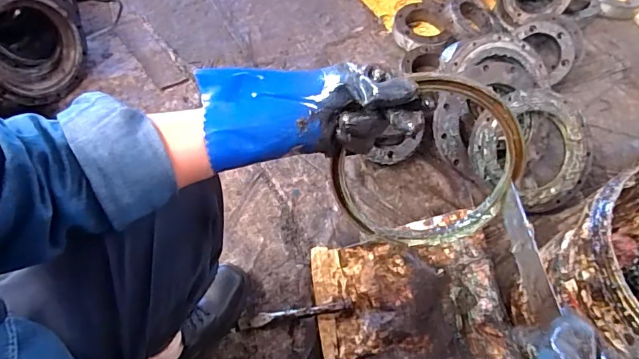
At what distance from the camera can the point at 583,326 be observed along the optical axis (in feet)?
0.978

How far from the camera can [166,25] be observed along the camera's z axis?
118.0 centimetres

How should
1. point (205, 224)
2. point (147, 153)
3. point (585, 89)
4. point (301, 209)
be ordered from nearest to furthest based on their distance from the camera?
point (147, 153)
point (205, 224)
point (301, 209)
point (585, 89)

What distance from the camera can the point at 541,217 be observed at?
0.874 m

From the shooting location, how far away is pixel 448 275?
0.794 metres

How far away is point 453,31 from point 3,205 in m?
1.010

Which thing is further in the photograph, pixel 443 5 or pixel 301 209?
pixel 443 5

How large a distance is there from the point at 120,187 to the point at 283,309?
1.616 feet

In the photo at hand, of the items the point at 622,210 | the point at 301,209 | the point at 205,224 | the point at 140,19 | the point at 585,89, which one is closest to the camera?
the point at 205,224

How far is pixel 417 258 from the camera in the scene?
80.0 cm

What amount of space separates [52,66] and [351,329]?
0.911m

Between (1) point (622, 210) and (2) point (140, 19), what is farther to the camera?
(2) point (140, 19)

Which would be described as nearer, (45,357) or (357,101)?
(45,357)

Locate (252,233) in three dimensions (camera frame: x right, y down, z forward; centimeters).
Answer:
(-13.3, 10.7, 86.5)

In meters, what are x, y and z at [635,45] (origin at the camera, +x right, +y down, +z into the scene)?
(0.814, -0.346, 1.120)

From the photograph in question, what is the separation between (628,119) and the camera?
3.311 feet

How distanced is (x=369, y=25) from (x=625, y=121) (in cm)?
65.8

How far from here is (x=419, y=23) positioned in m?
1.153

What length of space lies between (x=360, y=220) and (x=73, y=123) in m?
0.293

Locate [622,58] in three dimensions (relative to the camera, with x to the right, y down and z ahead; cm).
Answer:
(74.3, -29.7, 106.8)

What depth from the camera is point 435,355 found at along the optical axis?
741 mm

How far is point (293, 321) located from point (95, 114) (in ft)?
1.762

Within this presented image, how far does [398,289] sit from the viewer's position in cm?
77.5
